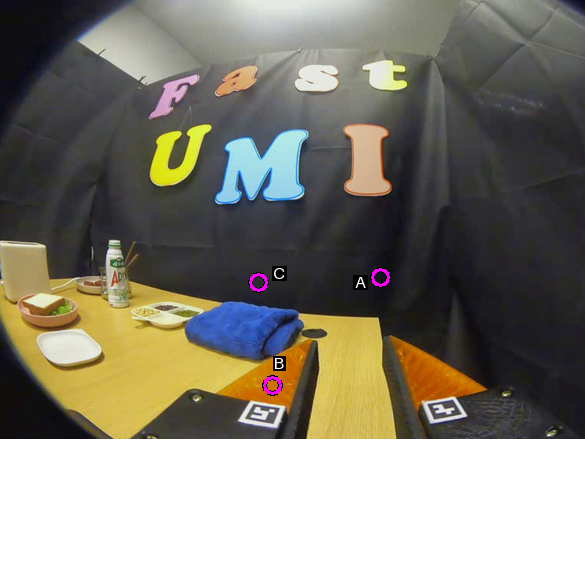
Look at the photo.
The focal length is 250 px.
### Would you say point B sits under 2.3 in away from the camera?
No.

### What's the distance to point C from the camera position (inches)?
30.8 in from the camera.

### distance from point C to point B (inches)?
Close to 28.4 in.

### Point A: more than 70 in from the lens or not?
No.

